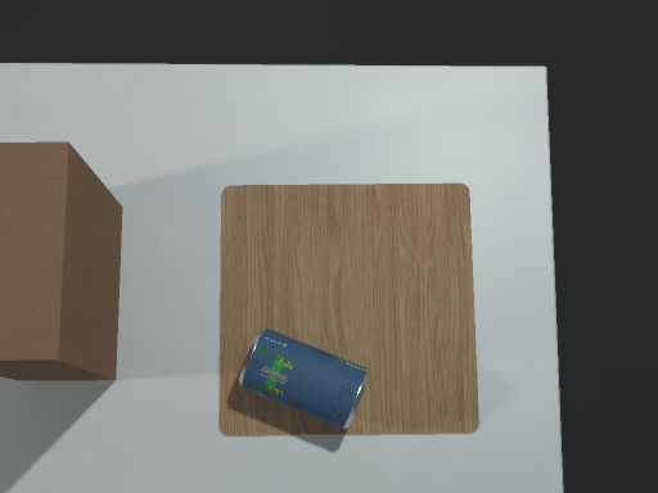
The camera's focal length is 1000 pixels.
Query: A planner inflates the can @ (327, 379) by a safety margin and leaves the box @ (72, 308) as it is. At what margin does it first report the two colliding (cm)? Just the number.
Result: 13.4
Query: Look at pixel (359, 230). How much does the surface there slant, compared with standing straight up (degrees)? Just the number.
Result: 90
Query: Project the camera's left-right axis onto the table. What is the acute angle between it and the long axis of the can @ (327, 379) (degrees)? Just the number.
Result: 22
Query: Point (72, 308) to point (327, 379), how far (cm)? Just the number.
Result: 26.5
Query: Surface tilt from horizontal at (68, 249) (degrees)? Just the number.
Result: 89
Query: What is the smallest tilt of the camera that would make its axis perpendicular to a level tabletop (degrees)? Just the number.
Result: 12
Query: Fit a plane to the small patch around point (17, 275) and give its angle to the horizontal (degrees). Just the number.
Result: 0
